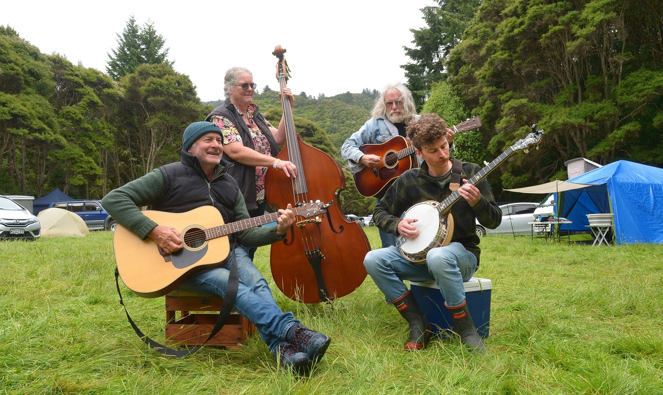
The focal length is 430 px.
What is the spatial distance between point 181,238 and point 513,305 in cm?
302

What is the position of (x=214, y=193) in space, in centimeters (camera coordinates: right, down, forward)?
(-88, -3, 321)

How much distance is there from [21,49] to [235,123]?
92.5 feet

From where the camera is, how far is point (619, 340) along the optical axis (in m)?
2.74

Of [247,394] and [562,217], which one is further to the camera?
[562,217]

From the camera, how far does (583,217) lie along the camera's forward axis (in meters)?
14.9

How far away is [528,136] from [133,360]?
9.53 feet

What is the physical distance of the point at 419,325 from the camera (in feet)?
9.87

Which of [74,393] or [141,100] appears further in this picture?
[141,100]

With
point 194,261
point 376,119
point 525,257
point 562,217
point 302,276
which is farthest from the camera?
point 562,217

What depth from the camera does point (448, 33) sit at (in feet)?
111

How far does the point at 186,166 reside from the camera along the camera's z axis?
3172mm

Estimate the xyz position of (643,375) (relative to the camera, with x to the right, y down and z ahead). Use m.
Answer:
(1.60, 0.91, 2.21)

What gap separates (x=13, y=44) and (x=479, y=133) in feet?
89.0

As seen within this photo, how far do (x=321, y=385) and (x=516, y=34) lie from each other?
21.3m

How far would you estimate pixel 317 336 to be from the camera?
2412 millimetres

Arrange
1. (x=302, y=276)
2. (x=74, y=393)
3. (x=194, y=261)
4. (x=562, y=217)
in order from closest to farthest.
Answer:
(x=74, y=393)
(x=194, y=261)
(x=302, y=276)
(x=562, y=217)

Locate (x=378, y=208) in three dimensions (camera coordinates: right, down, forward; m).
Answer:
(0.38, 0.09, 3.54)

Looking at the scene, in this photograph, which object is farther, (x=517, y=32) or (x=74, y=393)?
(x=517, y=32)

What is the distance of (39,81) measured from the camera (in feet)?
82.6

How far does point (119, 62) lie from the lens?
124 feet

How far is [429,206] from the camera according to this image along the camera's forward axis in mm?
3039

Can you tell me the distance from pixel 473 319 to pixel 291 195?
175cm
